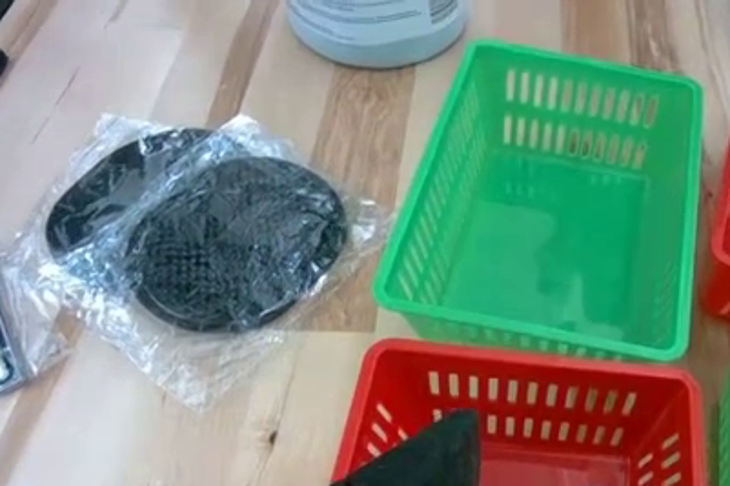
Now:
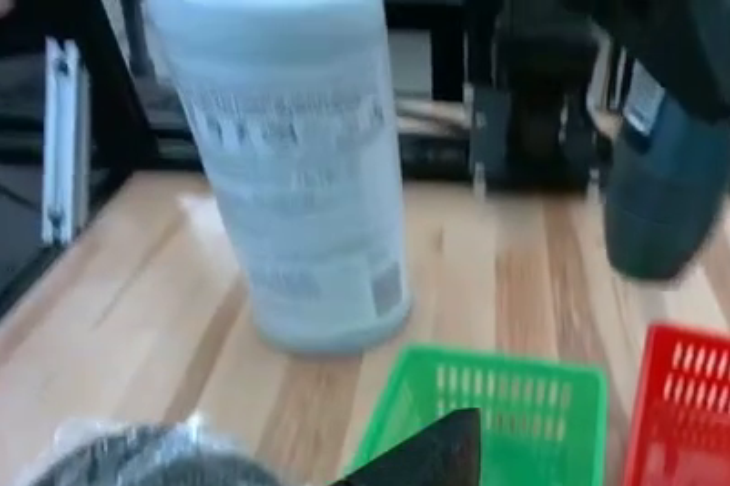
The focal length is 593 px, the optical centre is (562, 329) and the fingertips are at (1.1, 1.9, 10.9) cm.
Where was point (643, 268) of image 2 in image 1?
out of view
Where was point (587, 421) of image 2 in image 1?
[675, 141]
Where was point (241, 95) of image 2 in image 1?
out of view
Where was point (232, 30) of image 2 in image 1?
out of view
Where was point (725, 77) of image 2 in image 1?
out of view
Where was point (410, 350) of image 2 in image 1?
[477, 46]
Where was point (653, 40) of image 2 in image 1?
out of view
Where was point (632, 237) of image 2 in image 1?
out of view
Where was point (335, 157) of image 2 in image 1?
out of view
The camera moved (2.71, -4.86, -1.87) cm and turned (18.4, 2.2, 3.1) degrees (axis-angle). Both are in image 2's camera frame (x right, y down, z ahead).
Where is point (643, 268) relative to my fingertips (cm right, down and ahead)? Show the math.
In image 1: out of view, so can't triangulate
Depth by eye: about 21.6 cm
Right of the camera = (x - centre x) * depth / focal length = (643 - 562) * 21.6 / 593 = 3.0 cm
Down from the camera = (y - centre y) * depth / focal length = (268 - 329) * 21.6 / 593 = -2.2 cm
Offset = (right, down, depth) - fingertips = (3.0, -2.2, 21.6) - (1.1, 1.9, 10.9) = (1.9, -4.1, 10.7) cm
If I closed now, would that point be between the fingertips? no
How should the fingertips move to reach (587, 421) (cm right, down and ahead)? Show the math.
In image 1: (675, 141)
Lens distortion: small
Without the rotation = (675, 141) rotated by (-18.4, -2.2, -3.1) degrees = (642, 333)
Shift in y = 333 - 421 = -88 px
Pixels from centre = 333 - 329 = 4 px
Depth = (focal length * move down - pixels from centre * move ahead) / shift = (593 * (-4.86) - 4 * (-1.87)) / (-88) = (-2881.98 - (-7.48)) / (-88) = -2874.5 / (-88) = 32.7 cm
Right of the camera = (x - centre x) * depth / focal length = (587 - 562) * 32.7 / 593 = 1.4 cm
Down from the camera = (y - centre y) * depth / focal length = (421 - 329) * 32.7 / 593 = 5.1 cm
Offset = (right, down, depth) - fingertips = (1.4, 5.1, 32.7) - (1.1, 1.9, 10.9) = (0.3, 3.2, 21.8) cm
If I closed now, would that point be between the fingertips? no
